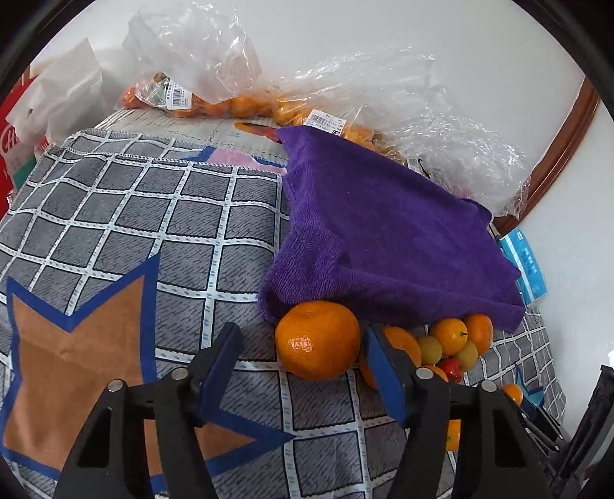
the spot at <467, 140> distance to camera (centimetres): 27.3
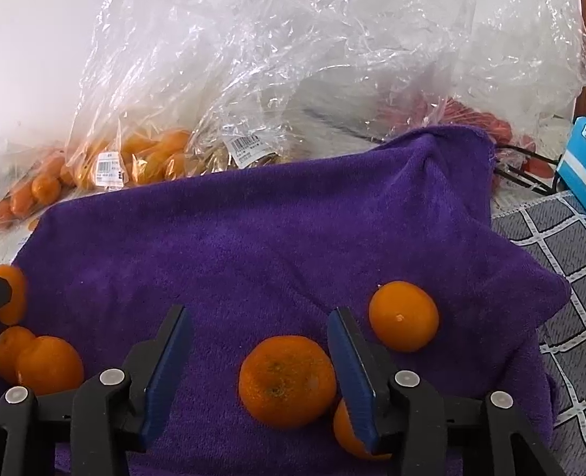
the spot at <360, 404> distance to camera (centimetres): 7.4
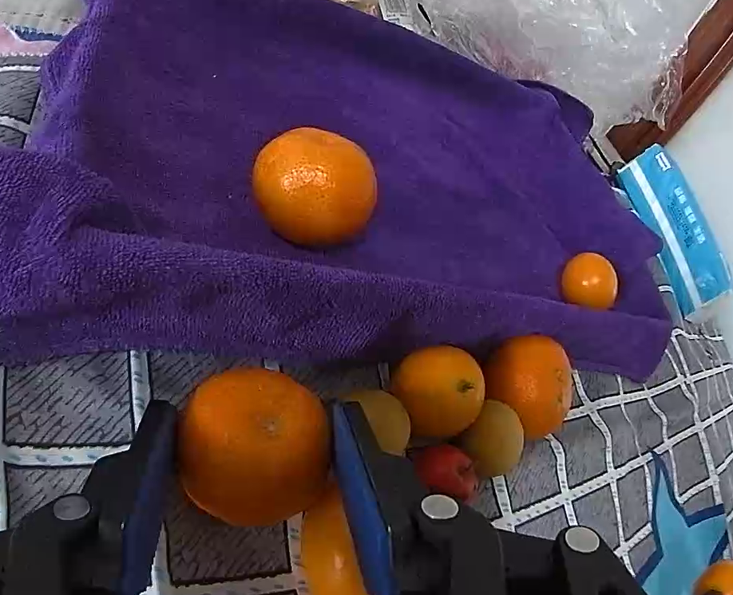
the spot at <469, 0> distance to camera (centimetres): 31.6
